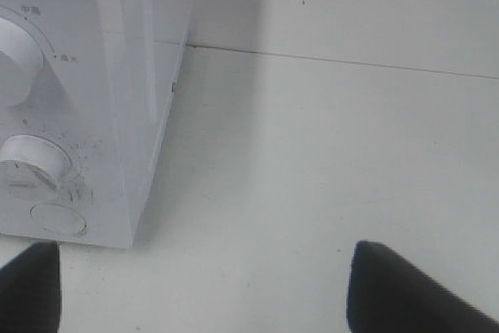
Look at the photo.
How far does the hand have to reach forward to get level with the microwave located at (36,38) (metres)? 0.120 m.
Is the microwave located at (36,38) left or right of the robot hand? Left.
